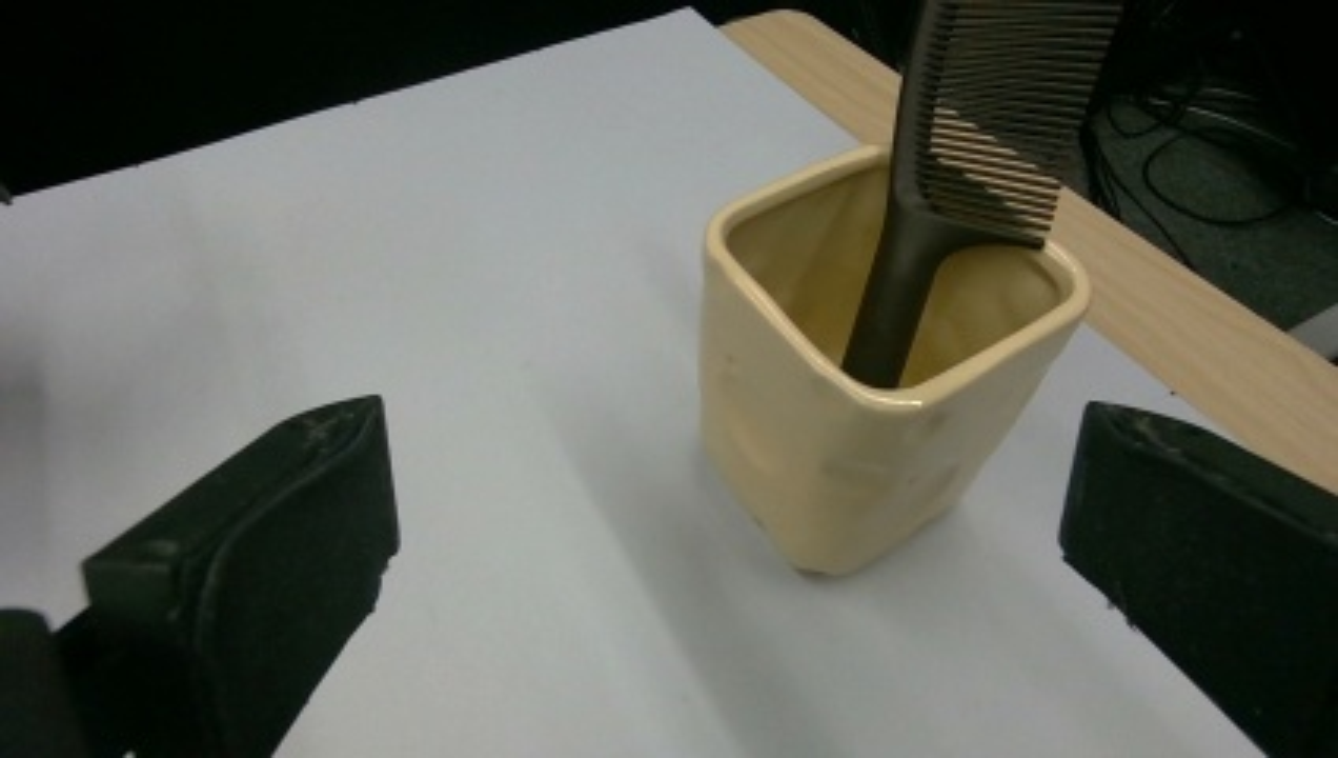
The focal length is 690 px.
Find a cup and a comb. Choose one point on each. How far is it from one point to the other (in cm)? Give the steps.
Cup: pixel (847, 459), depth ≈ 17.1 cm
Comb: pixel (1005, 55), depth ≈ 17.8 cm
Offset across the image ≈ 11.3 cm
Depth offset = 17.8 - 17.1 = 0.7 cm
Straight-line distance = √(offset across the image² + depth offset²) = √(11.3² + 0.7²) = 11.3 cm
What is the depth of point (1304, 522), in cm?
6.2
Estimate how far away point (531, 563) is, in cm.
24.7
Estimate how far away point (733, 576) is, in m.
0.24
